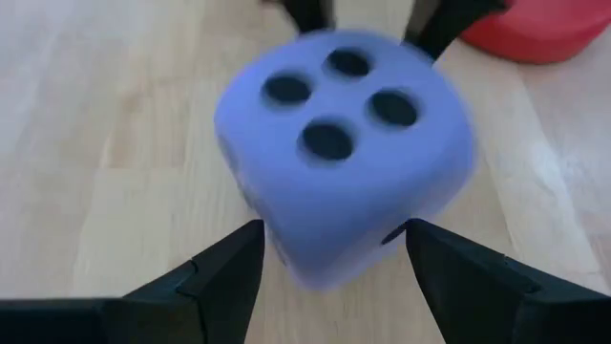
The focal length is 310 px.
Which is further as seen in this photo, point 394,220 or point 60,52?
point 60,52

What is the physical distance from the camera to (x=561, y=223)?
17.4 cm

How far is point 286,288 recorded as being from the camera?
0.150m

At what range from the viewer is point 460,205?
17.4 cm

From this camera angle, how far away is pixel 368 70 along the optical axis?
105mm

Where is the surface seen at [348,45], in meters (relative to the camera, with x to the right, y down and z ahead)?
(0.014, -0.045, 0.107)

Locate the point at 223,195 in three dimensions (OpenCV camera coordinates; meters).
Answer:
(-0.045, 0.011, 0.167)

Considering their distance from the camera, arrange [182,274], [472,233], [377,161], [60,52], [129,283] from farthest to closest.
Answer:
[60,52], [472,233], [129,283], [377,161], [182,274]

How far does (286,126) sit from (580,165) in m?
0.203

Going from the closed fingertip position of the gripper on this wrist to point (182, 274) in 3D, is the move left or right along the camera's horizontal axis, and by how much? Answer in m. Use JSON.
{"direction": "left", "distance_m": 0.037}

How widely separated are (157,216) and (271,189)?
0.103 meters

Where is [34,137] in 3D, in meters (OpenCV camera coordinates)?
(-0.155, -0.022, 0.173)

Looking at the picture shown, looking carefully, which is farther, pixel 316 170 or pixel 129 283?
pixel 129 283

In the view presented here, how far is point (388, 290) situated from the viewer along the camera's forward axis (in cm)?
15.3

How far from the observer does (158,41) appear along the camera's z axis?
208 mm

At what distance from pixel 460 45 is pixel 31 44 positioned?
0.965 feet

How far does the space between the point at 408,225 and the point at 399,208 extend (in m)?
0.025

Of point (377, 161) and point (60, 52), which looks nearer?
point (377, 161)

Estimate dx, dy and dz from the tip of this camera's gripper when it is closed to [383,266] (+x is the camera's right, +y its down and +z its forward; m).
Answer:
(0.028, 0.027, 0.048)

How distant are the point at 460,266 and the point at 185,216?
13.3 centimetres

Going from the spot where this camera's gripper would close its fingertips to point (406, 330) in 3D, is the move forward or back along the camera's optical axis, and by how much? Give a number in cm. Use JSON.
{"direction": "forward", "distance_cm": 3.7}

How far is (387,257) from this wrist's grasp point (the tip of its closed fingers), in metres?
0.063

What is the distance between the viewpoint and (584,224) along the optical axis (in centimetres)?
17.5

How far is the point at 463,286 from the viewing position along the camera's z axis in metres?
0.074

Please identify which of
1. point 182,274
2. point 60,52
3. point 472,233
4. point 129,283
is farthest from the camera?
point 60,52

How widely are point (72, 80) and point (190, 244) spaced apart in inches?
5.23

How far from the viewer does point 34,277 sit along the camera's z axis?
0.144m
